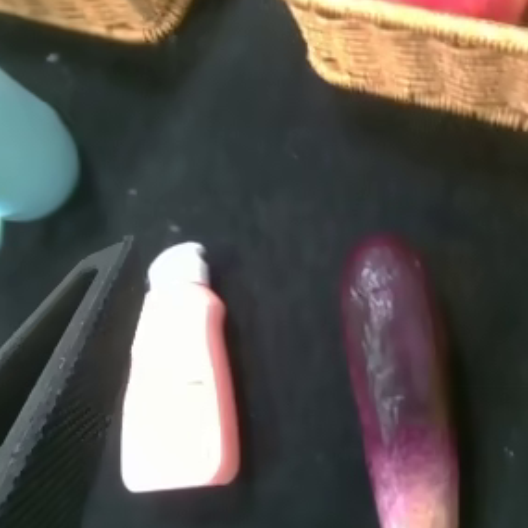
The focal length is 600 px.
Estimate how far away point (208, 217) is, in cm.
32.7
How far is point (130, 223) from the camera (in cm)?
34.1
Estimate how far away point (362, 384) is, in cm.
24.7
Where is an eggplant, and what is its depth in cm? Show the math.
Pixel: (388, 308)
Endpoints: (361, 430), (449, 420)
Span in the image = √((449 - 361)² + (430 - 420)²) = 89 px
Real span ≈ 3.5 cm
Distance from the camera = focal length × real span / span in the image = 600 × 3.5 / 89 = 23.6 cm
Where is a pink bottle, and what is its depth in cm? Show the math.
Pixel: (178, 452)
Endpoints: (179, 245), (179, 488)
Span in the image = 488 - 245 = 243 px
Real span ≈ 11.6 cm
Distance from the camera = focal length × real span / span in the image = 600 × 11.6 / 243 = 28.6 cm
